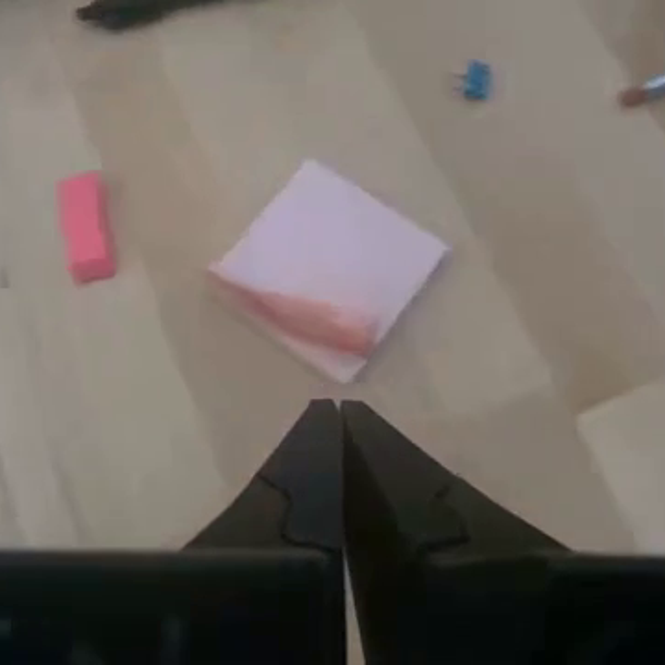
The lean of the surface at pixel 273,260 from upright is 76 deg.
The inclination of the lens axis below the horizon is 80 deg.
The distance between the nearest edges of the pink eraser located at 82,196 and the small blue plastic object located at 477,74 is 17 centimetres.
